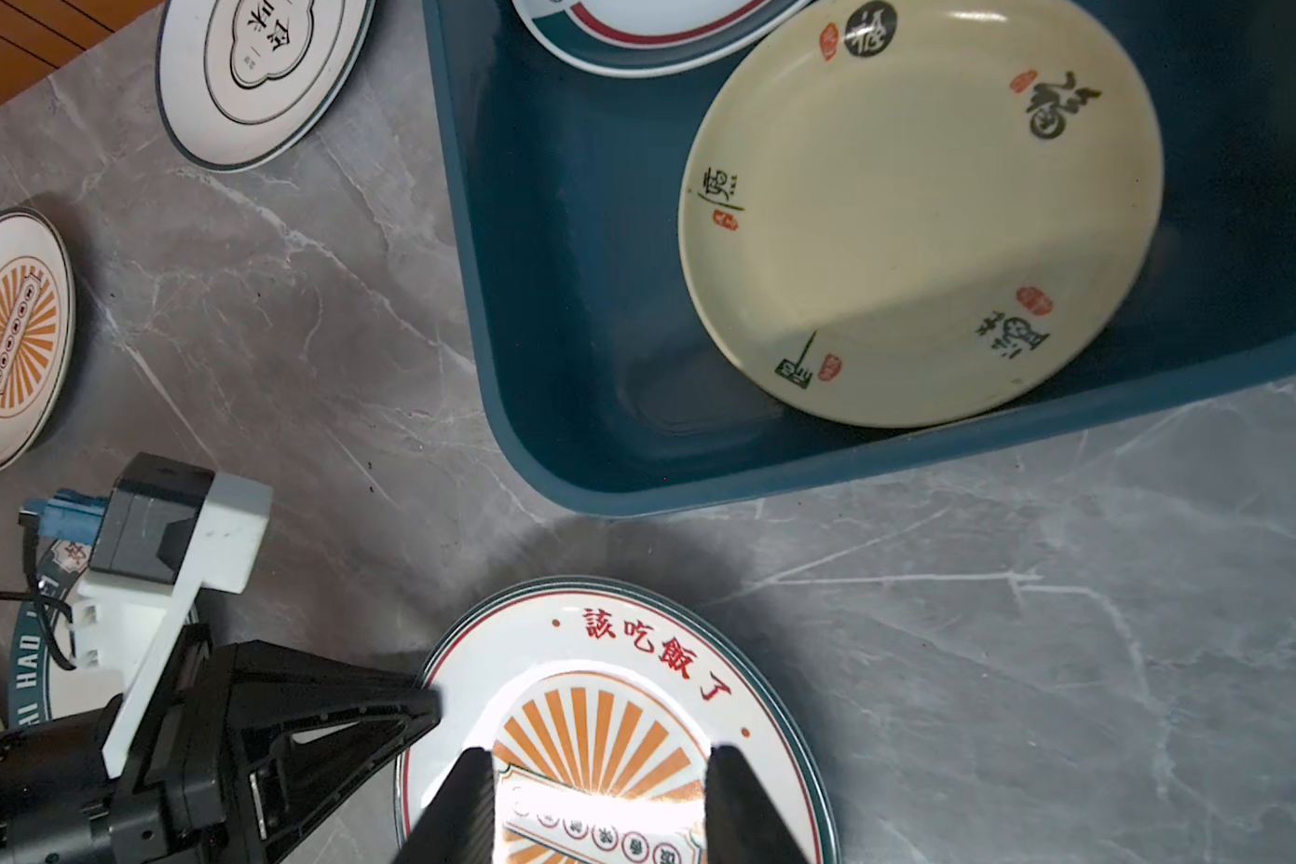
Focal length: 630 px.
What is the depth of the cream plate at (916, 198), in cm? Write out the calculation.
Real span ≈ 15.2 cm
Opposite edges: (794, 17), (1047, 378)
Span in the image = sqrt((1047 - 794)^2 + (378 - 17)^2) = 441 px
Depth = focal length * real span / span in the image = 630 * 15.2 / 441 = 21.7 cm
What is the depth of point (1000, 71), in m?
0.22
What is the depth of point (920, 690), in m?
0.22
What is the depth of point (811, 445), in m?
0.23
